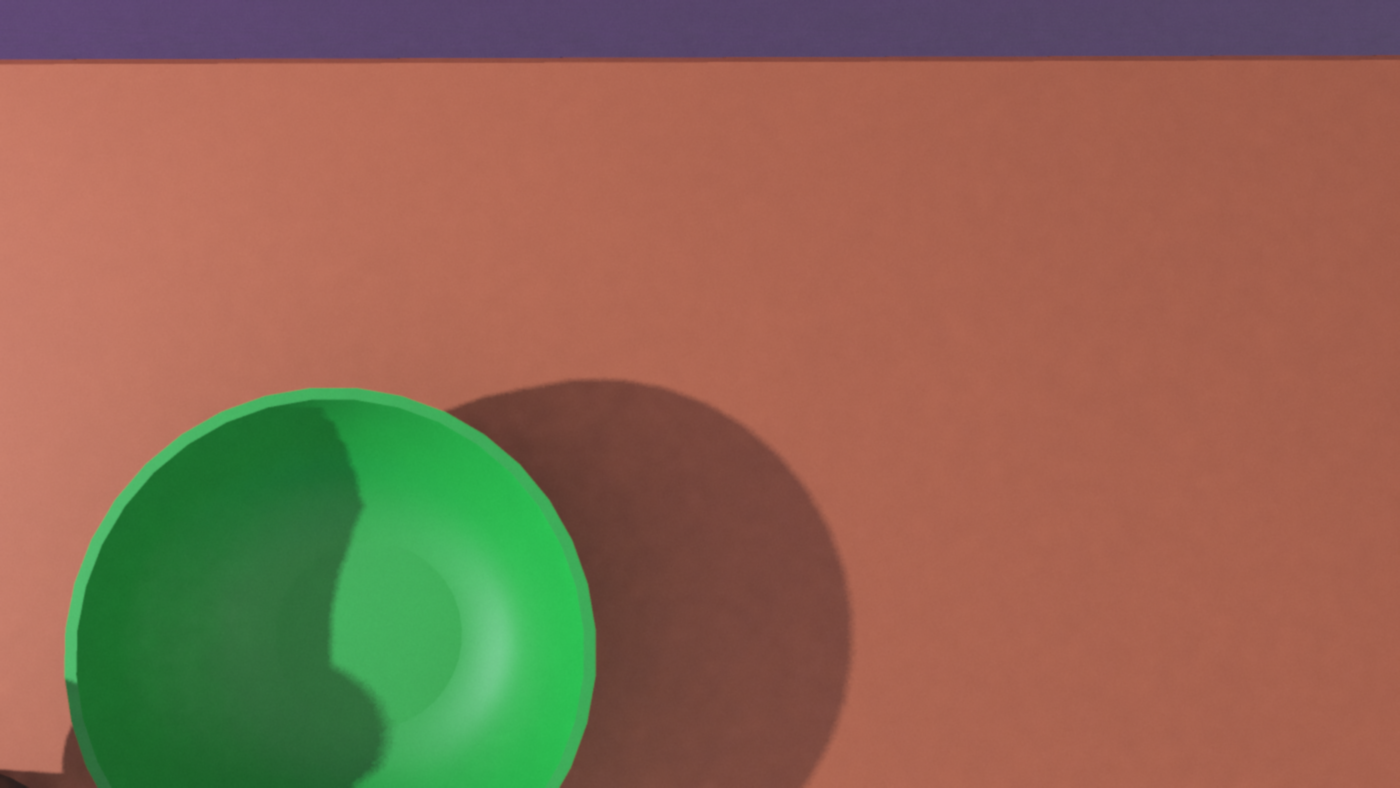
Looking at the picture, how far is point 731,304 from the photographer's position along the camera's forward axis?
451mm

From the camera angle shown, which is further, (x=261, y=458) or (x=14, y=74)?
(x=14, y=74)

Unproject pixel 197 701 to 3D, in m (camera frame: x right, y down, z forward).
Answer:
(-0.137, 0.084, 0.431)

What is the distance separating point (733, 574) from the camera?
447 millimetres

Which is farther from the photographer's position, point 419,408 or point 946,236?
point 946,236

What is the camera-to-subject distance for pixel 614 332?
451mm

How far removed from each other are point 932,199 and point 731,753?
167 mm

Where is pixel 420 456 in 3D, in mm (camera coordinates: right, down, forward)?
(-76, 17, 429)

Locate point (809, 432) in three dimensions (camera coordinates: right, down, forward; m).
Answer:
(0.031, 0.011, 0.449)

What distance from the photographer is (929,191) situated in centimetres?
45.3

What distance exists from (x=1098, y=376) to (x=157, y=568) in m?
0.264

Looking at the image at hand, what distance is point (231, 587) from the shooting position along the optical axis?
0.439 m

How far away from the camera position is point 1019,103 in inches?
17.87

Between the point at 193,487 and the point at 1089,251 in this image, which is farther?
the point at 1089,251

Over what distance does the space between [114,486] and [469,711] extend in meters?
0.120

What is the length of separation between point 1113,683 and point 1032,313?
0.107 metres

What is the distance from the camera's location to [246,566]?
44.0 cm

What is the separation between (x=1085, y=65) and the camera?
0.454 m

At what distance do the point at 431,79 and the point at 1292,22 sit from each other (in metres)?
0.701

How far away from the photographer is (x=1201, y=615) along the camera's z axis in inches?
17.54

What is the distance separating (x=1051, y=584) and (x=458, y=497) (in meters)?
0.168
